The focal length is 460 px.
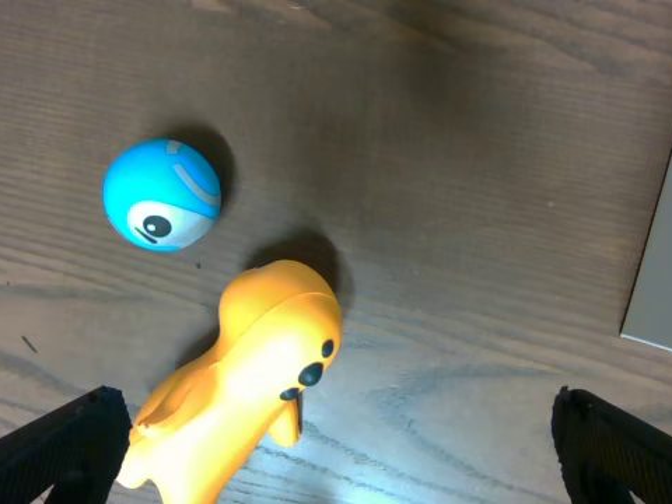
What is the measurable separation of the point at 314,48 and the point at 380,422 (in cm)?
22.9

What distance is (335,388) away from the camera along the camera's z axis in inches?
10.78

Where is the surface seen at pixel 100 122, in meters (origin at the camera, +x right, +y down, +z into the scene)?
(-0.144, -0.079, 0.276)

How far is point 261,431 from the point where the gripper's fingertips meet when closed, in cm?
14.4

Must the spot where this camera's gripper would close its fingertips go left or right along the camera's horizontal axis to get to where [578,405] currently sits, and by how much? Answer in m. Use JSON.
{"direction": "right", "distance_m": 0.046}

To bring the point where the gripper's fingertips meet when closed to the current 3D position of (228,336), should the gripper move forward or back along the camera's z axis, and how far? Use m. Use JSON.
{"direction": "forward", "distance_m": 0.122}

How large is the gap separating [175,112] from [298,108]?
0.246 feet

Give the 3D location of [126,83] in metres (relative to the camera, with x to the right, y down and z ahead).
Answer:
(-0.128, -0.103, 0.275)

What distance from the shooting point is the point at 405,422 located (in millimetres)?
273

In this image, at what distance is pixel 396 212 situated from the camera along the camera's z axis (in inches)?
10.73

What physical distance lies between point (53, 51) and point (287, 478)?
0.298 meters

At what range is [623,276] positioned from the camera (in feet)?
0.886

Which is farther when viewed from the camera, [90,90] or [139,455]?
[90,90]

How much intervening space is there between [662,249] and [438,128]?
14.1 centimetres

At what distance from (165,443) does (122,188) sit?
0.120 meters

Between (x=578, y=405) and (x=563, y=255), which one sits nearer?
(x=578, y=405)

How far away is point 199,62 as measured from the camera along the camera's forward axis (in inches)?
10.81

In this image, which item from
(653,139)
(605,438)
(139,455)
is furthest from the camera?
(653,139)

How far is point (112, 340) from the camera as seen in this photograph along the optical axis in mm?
276

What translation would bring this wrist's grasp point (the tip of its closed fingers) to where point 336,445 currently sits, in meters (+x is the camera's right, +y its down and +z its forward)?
(0.001, 0.083, 0.179)

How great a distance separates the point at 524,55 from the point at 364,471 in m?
0.268

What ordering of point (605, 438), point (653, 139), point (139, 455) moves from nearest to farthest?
point (605, 438) → point (139, 455) → point (653, 139)

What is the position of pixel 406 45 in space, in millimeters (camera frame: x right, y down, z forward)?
(42, -124, 272)

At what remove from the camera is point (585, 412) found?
8.1cm

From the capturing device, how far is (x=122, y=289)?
0.904 ft

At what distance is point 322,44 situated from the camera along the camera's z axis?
0.896ft

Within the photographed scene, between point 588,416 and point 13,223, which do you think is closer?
point 588,416
